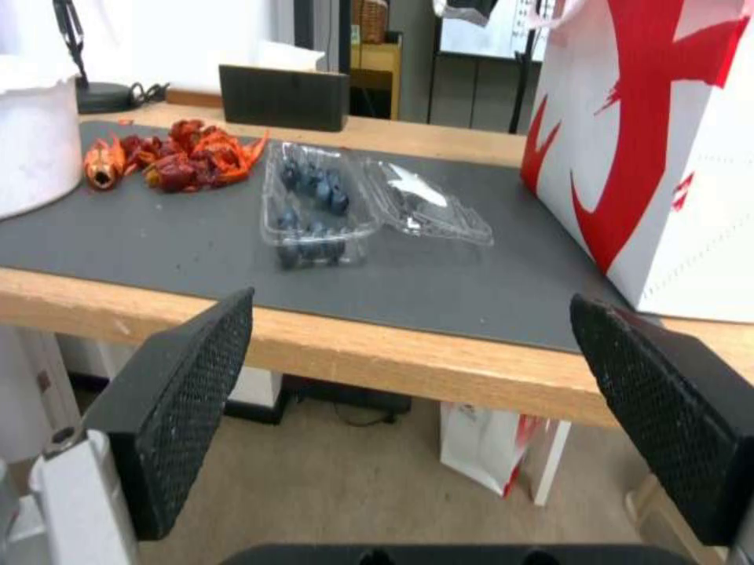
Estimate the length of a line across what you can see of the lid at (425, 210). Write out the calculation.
Physical size ≈ 13.5 cm
Edge pixels: (372, 184), (492, 244)
Apparent size = √((492 - 372)² + (244 - 184)²) = 134 px
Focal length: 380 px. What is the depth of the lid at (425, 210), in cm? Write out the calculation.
Depth = focal length × physical size / apparent size = 380 × 13.5 / 134 = 38.3 cm
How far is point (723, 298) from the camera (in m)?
0.299
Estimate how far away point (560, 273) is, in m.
0.353
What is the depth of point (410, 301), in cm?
30.2
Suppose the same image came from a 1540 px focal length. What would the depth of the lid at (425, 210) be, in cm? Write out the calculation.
Depth = focal length × physical size / apparent size = 1540 × 13.5 / 134 = 155.1 cm
